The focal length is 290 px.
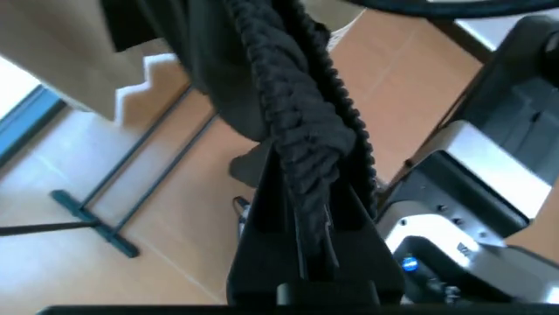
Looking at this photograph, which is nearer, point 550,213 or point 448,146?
point 448,146

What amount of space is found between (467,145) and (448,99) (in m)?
1.217

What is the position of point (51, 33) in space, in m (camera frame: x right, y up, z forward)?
(-0.552, 0.300, 0.697)

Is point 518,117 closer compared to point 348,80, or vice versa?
point 518,117

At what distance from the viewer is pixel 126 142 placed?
3.772 ft

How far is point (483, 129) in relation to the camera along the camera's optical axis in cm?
34.3

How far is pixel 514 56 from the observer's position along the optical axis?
36.6 centimetres

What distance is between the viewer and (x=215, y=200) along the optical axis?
1161 mm

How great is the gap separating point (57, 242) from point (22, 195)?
9.02 inches

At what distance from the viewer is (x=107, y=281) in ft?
3.499

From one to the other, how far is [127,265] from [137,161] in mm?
404

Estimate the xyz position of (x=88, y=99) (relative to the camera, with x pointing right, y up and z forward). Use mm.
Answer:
(-613, 186, 930)

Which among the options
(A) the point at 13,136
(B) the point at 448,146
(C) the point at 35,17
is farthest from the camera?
(A) the point at 13,136

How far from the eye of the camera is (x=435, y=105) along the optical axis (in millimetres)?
1345

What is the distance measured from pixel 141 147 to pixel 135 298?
0.582m

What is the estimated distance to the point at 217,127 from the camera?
1.204 metres

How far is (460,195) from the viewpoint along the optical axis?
13.55 inches

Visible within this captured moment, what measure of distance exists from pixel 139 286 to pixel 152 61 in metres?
0.901

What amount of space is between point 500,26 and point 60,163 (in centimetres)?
194.9

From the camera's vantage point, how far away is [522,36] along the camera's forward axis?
1.225ft

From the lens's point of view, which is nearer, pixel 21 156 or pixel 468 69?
pixel 21 156

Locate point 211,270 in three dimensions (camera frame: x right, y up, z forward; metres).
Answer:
(-0.250, -0.451, 1.114)

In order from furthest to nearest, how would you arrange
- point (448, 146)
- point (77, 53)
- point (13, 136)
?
1. point (13, 136)
2. point (77, 53)
3. point (448, 146)
